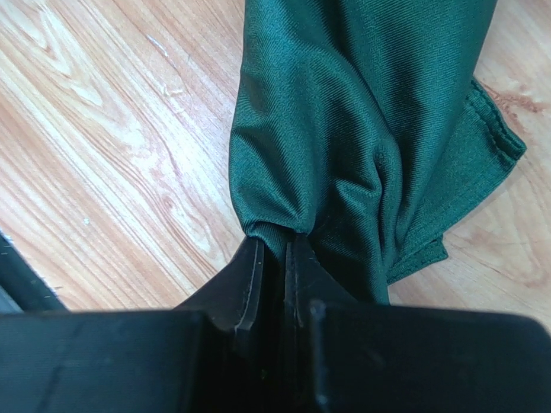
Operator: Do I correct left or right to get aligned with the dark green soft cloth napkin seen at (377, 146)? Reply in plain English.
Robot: Measured against the claw, the dark green soft cloth napkin seen at (377, 146) lies right.
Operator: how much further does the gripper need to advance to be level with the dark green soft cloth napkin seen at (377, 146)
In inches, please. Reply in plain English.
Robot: Measured along the approach axis, the fingertips are short of the dark green soft cloth napkin seen at (377, 146) by 0.5in.
